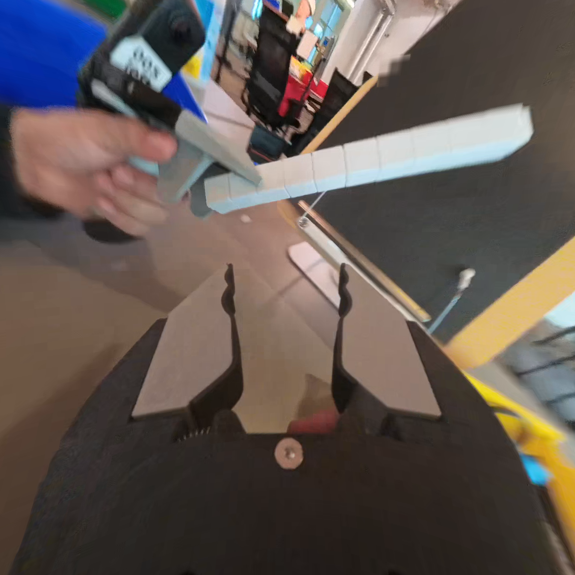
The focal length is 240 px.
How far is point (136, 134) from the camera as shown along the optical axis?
0.533 ft

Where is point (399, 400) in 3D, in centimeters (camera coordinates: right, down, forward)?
(3.0, 3.0, 6.4)

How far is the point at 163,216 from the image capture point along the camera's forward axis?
0.223m

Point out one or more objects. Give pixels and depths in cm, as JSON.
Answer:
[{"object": "strip", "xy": [389, 155], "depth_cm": 14.7}, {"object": "desk", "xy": [419, 223], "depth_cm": 29.1}]

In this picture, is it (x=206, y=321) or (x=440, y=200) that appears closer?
(x=206, y=321)

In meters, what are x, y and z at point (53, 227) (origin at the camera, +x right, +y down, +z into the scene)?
(-0.233, -0.060, 0.241)

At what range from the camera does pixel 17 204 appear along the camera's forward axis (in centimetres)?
20.1

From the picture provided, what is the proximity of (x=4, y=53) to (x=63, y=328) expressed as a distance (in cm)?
25.2

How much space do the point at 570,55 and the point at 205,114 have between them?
67.2cm

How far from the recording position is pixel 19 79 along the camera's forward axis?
0.231 metres

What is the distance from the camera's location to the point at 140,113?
163 mm

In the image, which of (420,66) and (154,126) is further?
(420,66)

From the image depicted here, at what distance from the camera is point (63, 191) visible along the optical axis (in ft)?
0.651

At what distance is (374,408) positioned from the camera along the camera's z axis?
6.4cm

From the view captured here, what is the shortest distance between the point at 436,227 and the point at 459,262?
0.048 m

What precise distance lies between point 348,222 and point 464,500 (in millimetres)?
295

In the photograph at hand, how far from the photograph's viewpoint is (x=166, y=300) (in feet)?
0.823

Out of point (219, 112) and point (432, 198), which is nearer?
point (432, 198)
